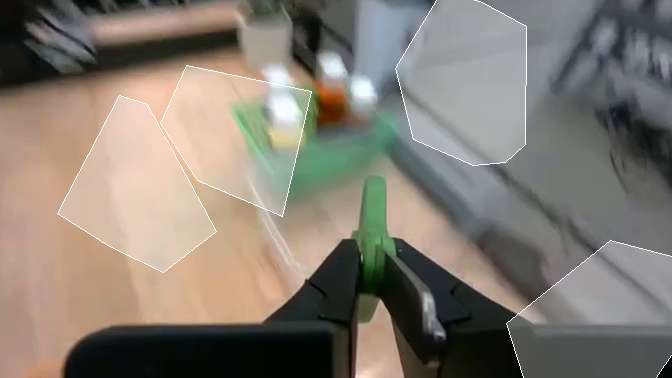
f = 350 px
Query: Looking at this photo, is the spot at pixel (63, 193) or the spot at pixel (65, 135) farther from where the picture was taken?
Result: The farther one is the spot at pixel (65, 135).
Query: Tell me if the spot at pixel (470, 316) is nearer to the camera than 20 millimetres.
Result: no
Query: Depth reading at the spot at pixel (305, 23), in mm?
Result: Its depth is about 595 millimetres.
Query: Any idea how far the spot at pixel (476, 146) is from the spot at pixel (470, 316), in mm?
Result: It's about 1954 millimetres.
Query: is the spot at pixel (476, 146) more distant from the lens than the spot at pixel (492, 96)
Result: no
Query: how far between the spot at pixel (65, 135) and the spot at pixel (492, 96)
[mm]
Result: 2290 millimetres
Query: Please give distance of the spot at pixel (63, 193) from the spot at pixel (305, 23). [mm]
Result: About 438 millimetres, straight-line.
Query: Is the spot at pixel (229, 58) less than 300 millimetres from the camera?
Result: no
